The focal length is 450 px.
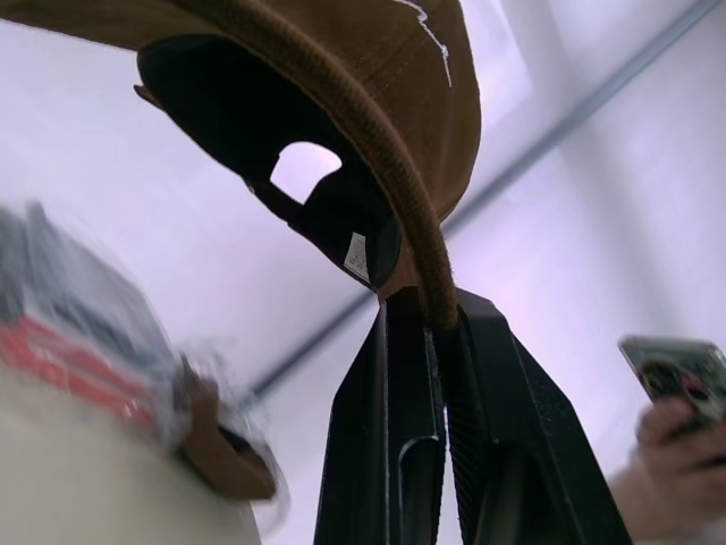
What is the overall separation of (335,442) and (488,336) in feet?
0.095

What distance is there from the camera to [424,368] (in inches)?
2.70

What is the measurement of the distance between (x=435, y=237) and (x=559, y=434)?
1.35 inches

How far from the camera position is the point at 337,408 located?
0.067m

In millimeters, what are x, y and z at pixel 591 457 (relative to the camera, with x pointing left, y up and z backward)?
(-32, -26, -61)

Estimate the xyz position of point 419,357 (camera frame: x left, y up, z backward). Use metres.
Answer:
(-0.010, -0.013, -0.070)

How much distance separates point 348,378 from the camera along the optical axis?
0.072 metres

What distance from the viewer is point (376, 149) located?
67mm

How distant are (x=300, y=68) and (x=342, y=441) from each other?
0.053m

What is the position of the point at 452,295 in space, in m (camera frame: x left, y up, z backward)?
(-0.016, -0.004, -0.076)

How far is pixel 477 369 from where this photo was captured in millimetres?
67

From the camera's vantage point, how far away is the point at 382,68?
104 millimetres

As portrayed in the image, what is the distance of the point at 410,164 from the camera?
2.71 inches

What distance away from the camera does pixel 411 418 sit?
6.2 cm

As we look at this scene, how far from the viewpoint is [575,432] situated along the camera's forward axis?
2.48 inches

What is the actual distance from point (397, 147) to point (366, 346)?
0.033 metres
